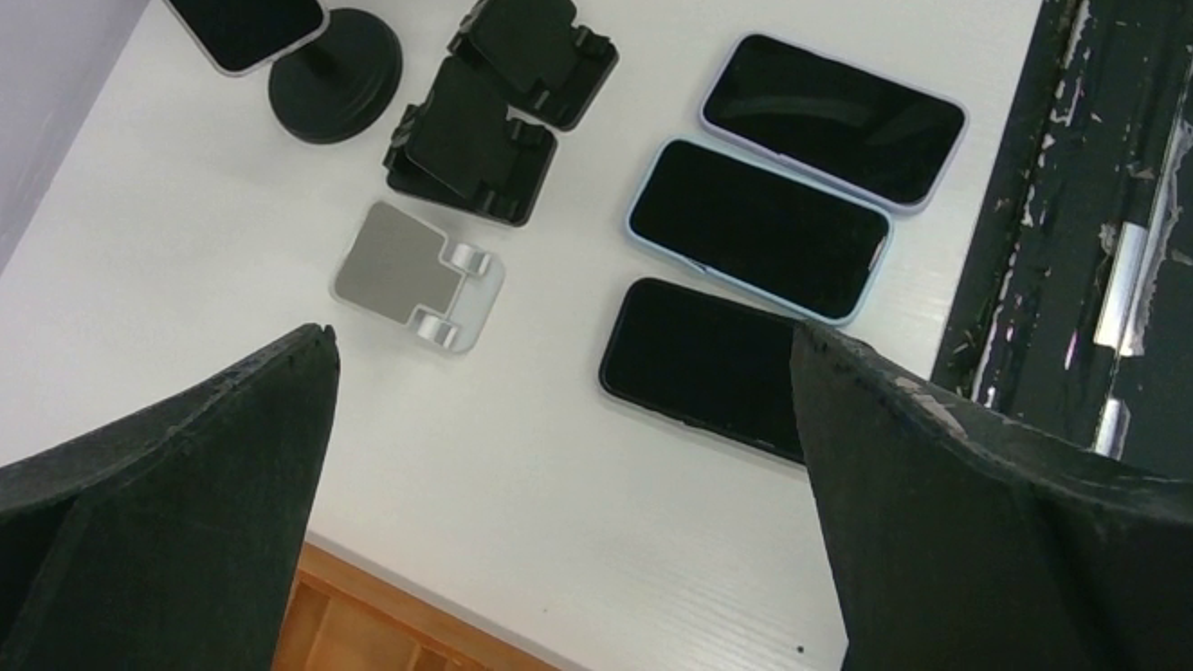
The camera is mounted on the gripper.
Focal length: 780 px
How much distance separates the camera from the light blue case near (x=779, y=170)? Round it. About 48 cm from the camera.
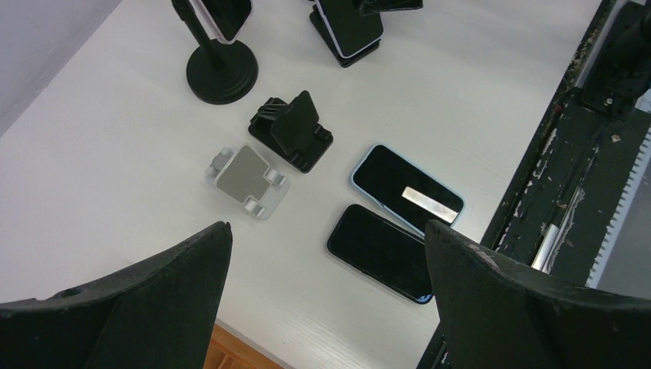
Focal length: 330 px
How much distance separates the camera from the light blue case? Round it. About 45 cm from the camera.
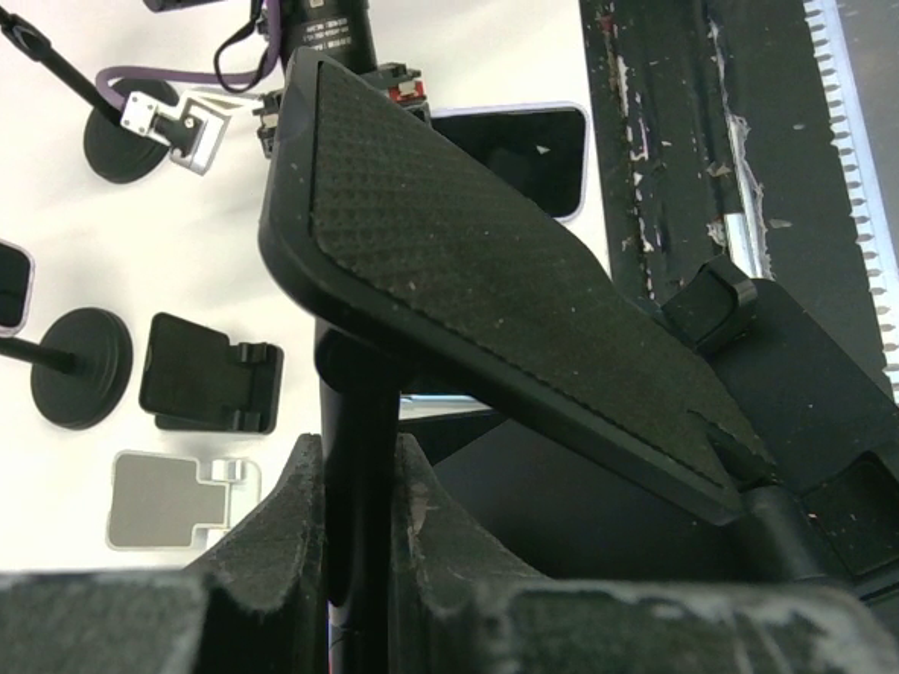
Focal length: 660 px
How much distance separates the camera from the small black stand near (x=212, y=379)? Round it. About 48 cm from the camera.
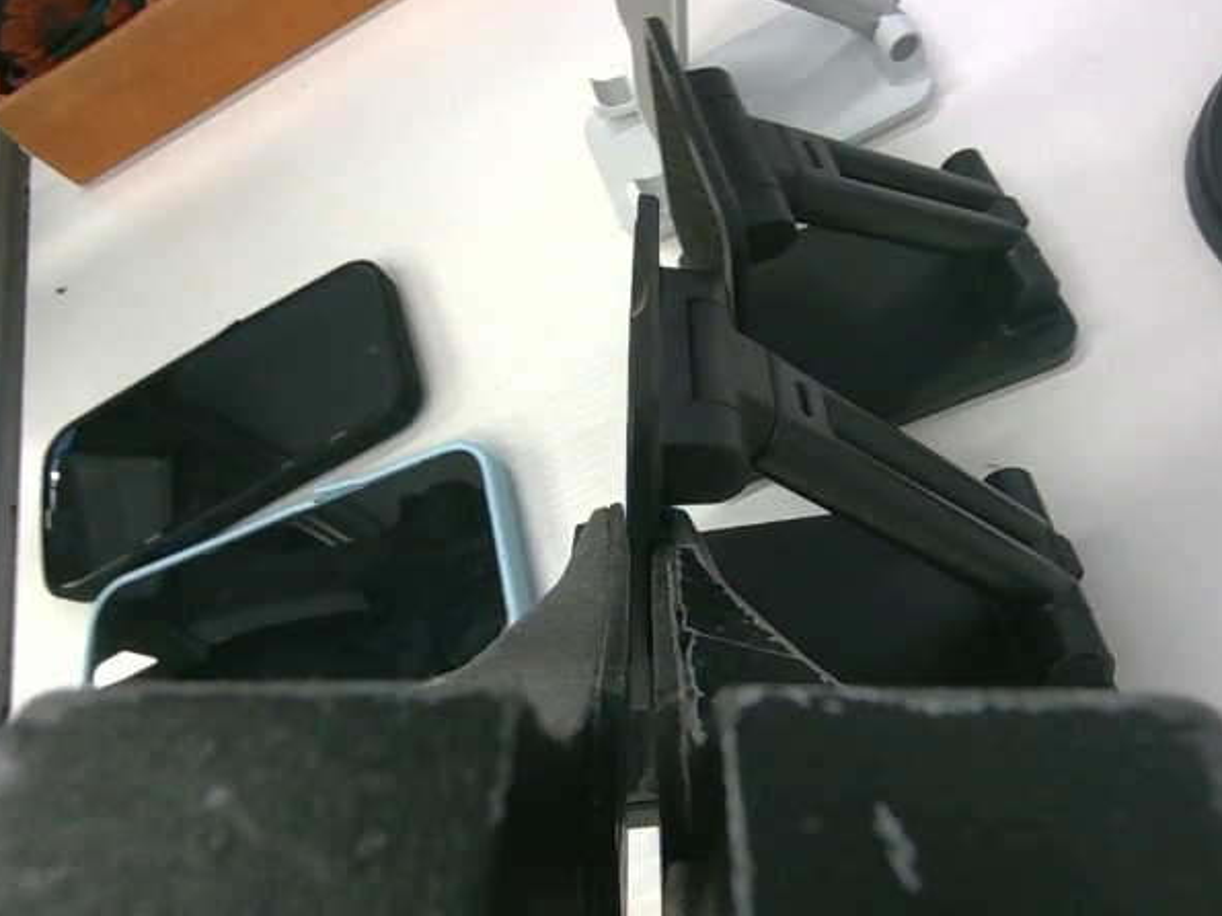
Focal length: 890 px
How much distance separates the camera from the light blue case? Round it. About 26 cm from the camera.
